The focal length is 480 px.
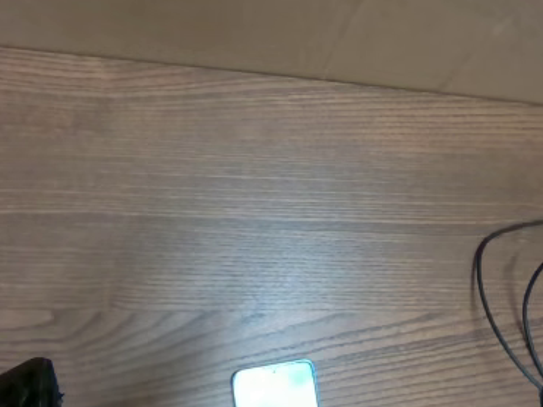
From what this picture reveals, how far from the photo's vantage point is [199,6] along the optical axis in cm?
43.0

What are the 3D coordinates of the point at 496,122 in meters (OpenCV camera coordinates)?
(0.273, -0.098, 0.566)

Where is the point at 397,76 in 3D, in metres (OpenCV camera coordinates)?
(0.141, -0.142, 0.530)

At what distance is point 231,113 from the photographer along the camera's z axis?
50.6cm

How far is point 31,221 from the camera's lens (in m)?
0.439

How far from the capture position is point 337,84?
1.769 feet

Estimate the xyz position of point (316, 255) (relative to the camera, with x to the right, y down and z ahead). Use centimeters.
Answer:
(4.6, 5.2, 47.8)

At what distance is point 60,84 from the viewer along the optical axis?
0.481 metres

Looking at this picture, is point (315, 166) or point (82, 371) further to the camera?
point (315, 166)

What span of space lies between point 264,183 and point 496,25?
0.895ft

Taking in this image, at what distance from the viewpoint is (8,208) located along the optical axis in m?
0.439

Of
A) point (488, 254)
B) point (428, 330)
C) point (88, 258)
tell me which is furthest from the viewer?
point (488, 254)

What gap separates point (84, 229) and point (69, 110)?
0.396ft

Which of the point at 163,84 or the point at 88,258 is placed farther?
the point at 163,84

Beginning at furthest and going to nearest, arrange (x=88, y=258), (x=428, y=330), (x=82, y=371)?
(x=428, y=330), (x=88, y=258), (x=82, y=371)

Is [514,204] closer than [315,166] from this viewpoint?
No

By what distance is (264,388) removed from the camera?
42.7 cm

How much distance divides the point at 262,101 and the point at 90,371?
1.023 ft

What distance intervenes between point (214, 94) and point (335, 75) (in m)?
0.136

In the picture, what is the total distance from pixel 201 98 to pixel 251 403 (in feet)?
1.000

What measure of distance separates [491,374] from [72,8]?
0.536 metres

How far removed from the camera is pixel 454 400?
18.19 inches

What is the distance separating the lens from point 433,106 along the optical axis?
555 mm
